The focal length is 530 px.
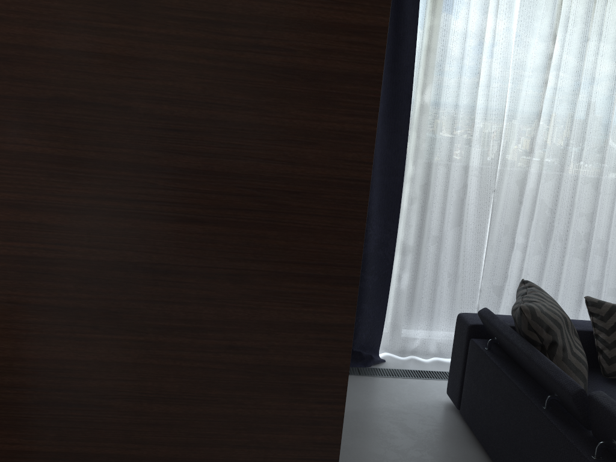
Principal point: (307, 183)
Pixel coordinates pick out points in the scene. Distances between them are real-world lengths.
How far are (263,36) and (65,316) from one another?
0.93 meters

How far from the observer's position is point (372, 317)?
3.28m

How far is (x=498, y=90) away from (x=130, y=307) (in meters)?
2.58

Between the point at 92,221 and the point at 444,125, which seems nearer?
the point at 92,221

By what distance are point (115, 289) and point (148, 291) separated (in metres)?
0.09

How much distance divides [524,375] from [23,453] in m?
1.91

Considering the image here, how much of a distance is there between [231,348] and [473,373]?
5.16 ft

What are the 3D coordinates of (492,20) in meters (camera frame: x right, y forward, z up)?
(1.10, 3.16, 0.97)

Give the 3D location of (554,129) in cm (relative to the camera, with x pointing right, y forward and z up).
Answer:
(154, 333, 34)

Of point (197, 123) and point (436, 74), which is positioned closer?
point (197, 123)

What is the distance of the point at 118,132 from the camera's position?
4.60ft

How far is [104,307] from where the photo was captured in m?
1.46

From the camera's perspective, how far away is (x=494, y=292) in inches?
133

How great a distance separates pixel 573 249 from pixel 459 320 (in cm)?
114

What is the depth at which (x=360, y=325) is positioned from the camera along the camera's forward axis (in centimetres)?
325

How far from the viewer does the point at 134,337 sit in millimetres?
1475

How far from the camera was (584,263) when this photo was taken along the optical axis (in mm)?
3387

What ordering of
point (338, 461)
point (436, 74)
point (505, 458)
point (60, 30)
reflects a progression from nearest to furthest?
point (60, 30) → point (338, 461) → point (505, 458) → point (436, 74)

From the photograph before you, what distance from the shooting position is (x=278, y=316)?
151cm

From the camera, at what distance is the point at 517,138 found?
10.9 feet

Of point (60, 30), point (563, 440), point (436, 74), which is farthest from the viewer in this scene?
point (436, 74)

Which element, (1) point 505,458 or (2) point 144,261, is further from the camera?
(1) point 505,458

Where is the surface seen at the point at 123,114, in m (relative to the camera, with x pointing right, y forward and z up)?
(-0.49, 1.40, 0.18)
